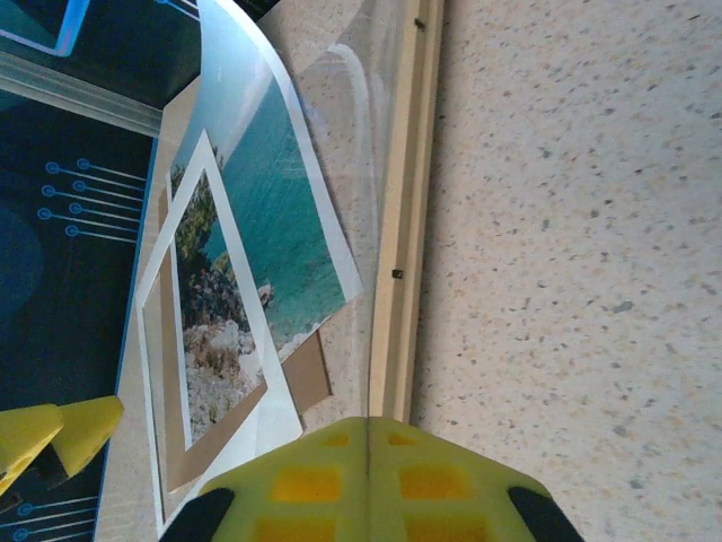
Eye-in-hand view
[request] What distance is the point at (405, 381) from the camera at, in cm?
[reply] It's about 21.4 cm away.
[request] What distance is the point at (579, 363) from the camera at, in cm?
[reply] It's about 17.0 cm away.
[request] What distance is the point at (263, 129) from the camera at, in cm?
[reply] It's about 41.2 cm away.
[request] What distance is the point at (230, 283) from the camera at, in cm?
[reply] It's about 41.5 cm away.
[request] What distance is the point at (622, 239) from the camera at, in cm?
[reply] It's about 16.5 cm away.
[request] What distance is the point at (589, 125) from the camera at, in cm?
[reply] It's about 18.1 cm away.
